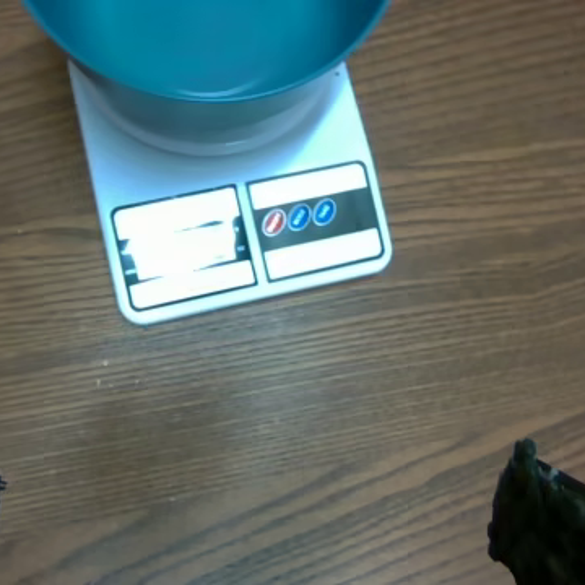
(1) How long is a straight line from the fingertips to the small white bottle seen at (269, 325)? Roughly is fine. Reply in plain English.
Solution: There isn't a small white bottle in this view.
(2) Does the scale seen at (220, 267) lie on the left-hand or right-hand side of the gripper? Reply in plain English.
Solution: Left for the scale seen at (220, 267).
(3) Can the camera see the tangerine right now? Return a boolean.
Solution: false
